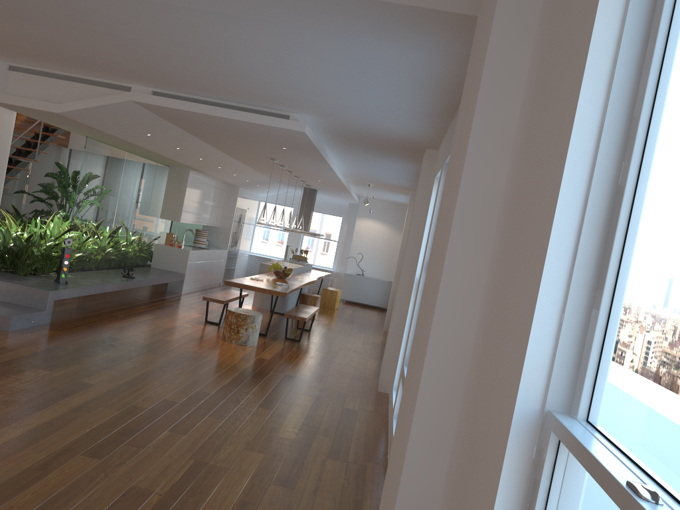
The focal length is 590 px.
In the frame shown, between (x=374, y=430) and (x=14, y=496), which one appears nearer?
(x=14, y=496)

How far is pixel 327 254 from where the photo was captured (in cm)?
1584

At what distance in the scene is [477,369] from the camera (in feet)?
5.11

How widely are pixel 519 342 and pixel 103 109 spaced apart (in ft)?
19.4

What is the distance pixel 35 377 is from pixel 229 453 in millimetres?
1905

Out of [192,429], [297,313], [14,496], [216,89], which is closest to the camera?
[14,496]

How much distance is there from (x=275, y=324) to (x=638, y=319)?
879 centimetres

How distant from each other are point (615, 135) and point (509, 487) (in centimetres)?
68

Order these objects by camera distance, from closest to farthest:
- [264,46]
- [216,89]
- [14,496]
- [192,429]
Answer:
[14,496]
[264,46]
[192,429]
[216,89]

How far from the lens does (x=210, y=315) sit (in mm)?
9131

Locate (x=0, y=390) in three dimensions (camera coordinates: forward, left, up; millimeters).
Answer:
(4330, 2493, -994)

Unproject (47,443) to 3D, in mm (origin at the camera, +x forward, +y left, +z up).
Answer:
(3598, 1787, -1154)

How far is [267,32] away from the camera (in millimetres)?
3537

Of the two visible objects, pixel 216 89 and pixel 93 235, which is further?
pixel 93 235

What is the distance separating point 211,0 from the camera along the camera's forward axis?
2.96m

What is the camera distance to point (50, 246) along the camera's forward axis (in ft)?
25.9

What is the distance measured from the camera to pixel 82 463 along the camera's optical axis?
3.43 metres

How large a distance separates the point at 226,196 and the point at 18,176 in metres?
4.23

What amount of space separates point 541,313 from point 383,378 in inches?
217

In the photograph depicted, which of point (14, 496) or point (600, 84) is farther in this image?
point (14, 496)

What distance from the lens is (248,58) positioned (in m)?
4.20

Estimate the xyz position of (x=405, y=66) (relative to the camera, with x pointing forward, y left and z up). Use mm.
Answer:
(3667, -407, 1177)

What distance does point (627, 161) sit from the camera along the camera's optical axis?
1.06m
